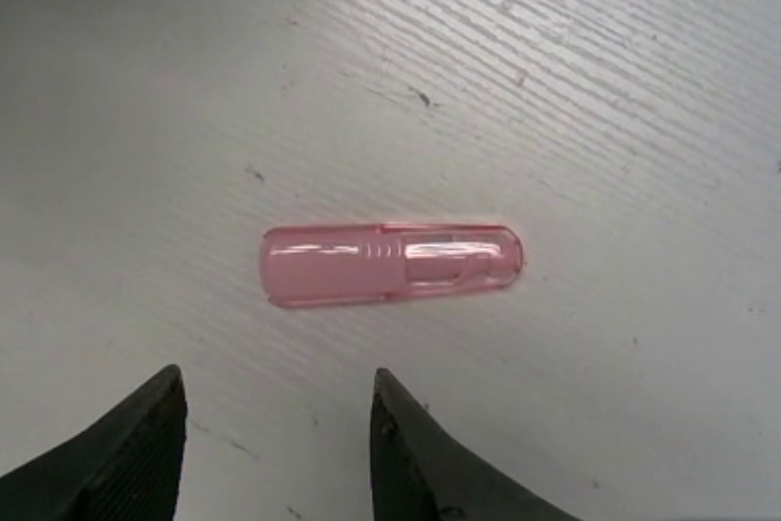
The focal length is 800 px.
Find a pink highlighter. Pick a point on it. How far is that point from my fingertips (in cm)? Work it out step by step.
Where the fingertips would meet: pixel (275, 386), depth ~ 14.9 cm
Pink highlighter: pixel (352, 263), depth ~ 26.2 cm
Forward = object depth - fingertip depth = 26.2 - 14.9 = 11.3 cm
Right of the fingertips ~ 2.0 cm
Down from the fingertips ~ -2.8 cm
Straight-line distance = sqrt(forward**2 + right**2 + down**2) = sqrt(11.3**2 + 2.0**2 + (-2.8)**2) = 11.8 cm
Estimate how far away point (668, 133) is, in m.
0.244
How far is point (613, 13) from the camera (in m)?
0.243
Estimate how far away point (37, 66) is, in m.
0.288
